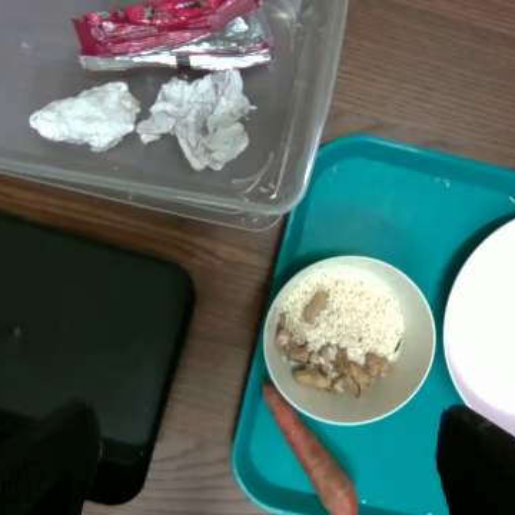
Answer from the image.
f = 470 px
Measured against the claw, the red-and-silver wrapper lies left.
Measured against the claw, the teal tray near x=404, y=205 lies right.
Measured against the claw, the bowl near x=341, y=409 lies right.
Depth-wise, along the approach, the teal tray lies in front of the fingers by 27 centimetres.
